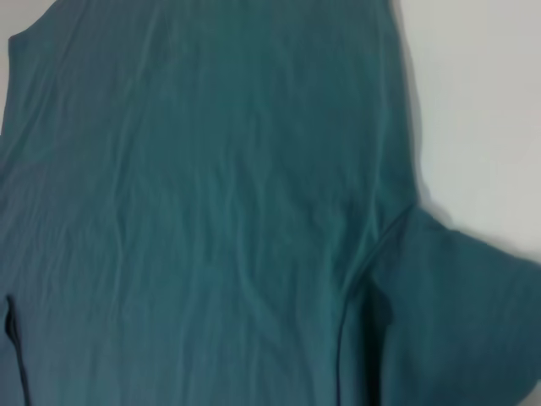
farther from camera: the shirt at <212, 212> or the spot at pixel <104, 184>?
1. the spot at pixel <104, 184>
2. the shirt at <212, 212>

1. the spot at pixel <104, 184>

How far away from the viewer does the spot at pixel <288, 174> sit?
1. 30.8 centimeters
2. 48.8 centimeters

1. 30.8 centimeters

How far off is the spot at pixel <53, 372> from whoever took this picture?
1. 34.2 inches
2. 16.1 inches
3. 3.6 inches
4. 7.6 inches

2. 16.1 inches

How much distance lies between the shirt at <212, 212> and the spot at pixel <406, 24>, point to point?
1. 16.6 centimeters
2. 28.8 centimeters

1. 16.6 centimeters

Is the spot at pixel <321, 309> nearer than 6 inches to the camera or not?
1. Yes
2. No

2. No

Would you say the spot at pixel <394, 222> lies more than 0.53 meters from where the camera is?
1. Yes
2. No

2. No

